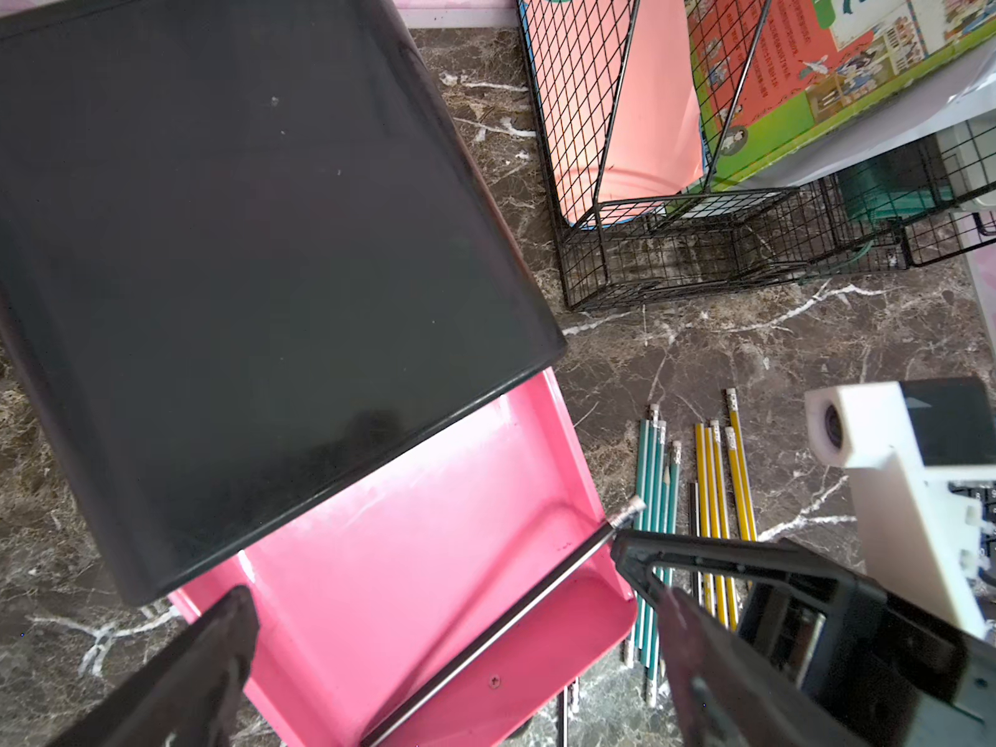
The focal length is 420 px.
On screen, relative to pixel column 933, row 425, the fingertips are lower.
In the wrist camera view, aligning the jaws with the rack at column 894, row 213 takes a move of 31.1 centimeters to the right and 4.9 centimeters up.
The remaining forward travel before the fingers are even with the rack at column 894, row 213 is 25.0 centimeters.
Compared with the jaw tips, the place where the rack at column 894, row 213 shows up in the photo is higher.
